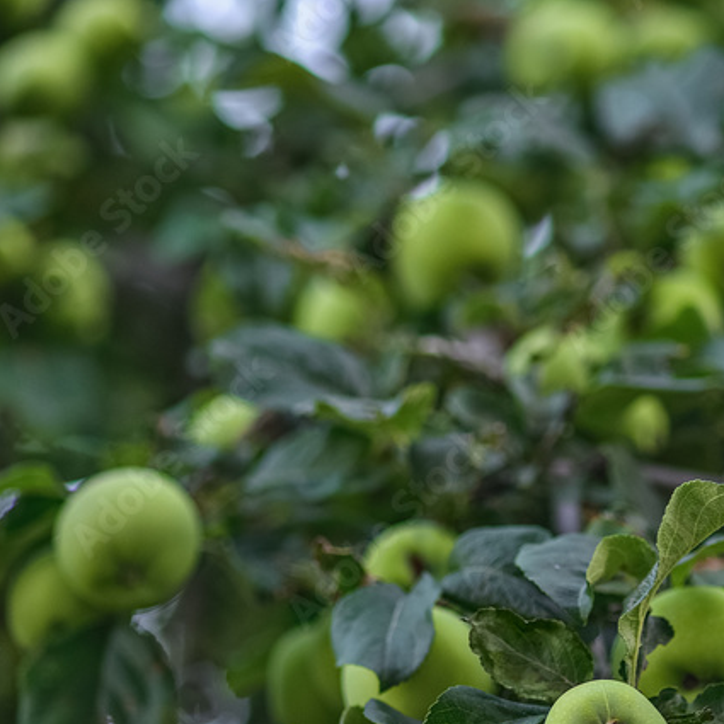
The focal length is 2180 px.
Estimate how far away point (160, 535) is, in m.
0.833
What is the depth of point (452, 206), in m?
1.081
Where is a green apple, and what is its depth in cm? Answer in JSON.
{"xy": [428, 675], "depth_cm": 74.9}
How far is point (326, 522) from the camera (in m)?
0.900
